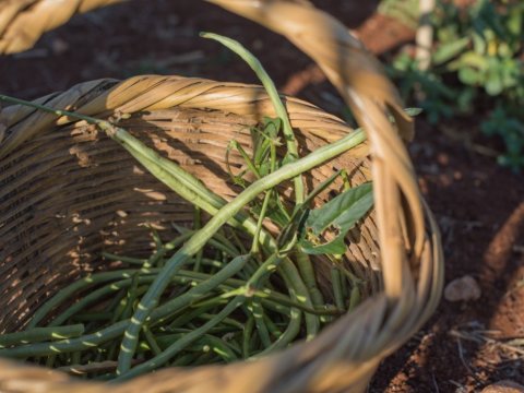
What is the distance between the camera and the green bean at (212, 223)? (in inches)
Looks like 30.7 inches.
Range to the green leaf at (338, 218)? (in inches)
I'd estimate 29.9 inches.
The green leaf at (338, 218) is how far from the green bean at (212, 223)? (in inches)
It's about 3.2 inches.
